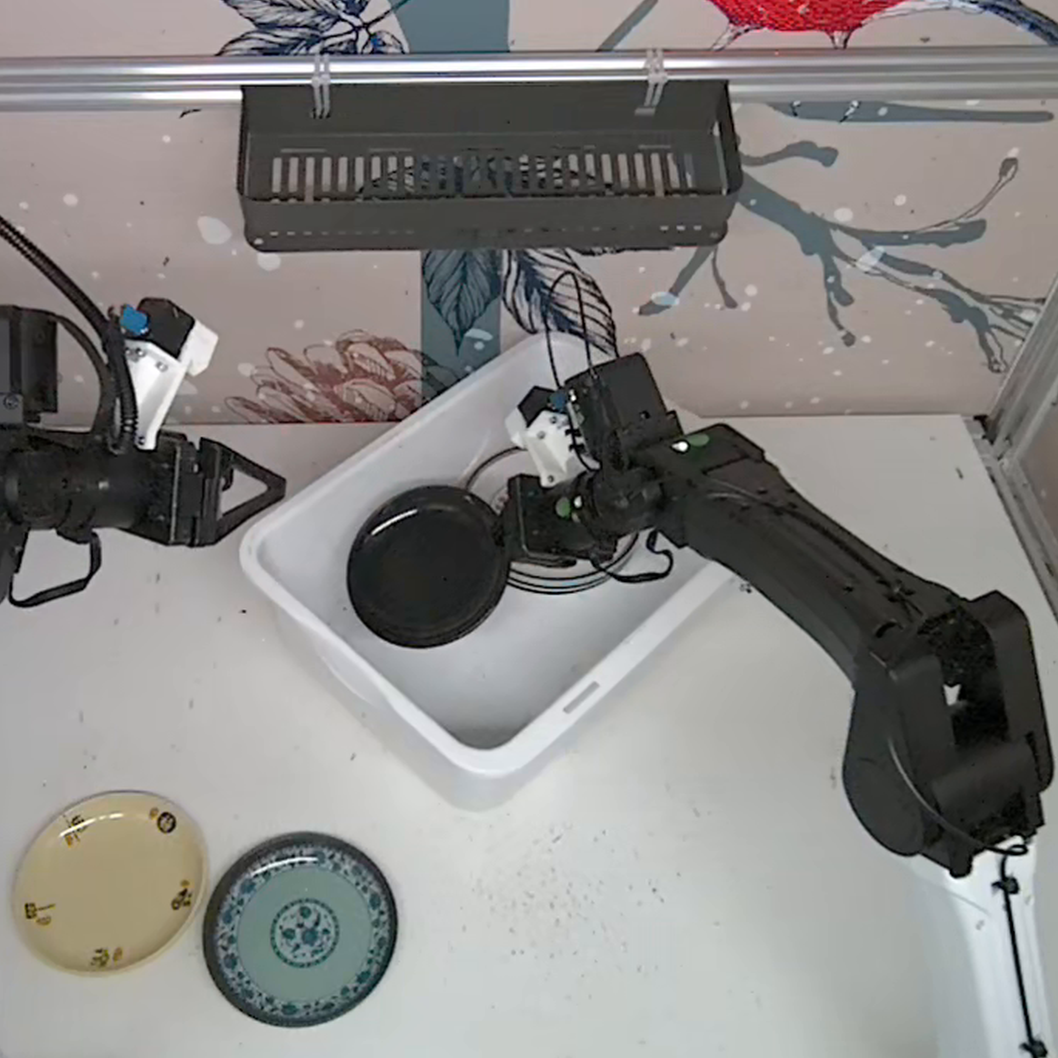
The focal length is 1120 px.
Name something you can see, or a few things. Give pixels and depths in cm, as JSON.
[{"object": "yellow plate", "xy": [110, 884], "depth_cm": 90.7}, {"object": "teal patterned plate", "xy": [301, 932], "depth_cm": 88.2}]
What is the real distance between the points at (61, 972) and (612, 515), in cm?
54.3
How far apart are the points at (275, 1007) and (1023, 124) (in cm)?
97.3
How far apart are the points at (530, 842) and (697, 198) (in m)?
0.556
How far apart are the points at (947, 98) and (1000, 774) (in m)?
0.657
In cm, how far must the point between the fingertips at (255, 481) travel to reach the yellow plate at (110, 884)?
37.0
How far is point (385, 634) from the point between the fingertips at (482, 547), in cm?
11.4
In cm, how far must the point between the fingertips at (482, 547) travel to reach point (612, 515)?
23.4
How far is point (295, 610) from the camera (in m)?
0.912
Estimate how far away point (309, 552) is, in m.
0.999
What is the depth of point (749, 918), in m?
0.898
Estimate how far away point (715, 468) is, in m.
0.736
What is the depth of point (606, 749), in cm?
99.0
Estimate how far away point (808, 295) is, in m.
1.151
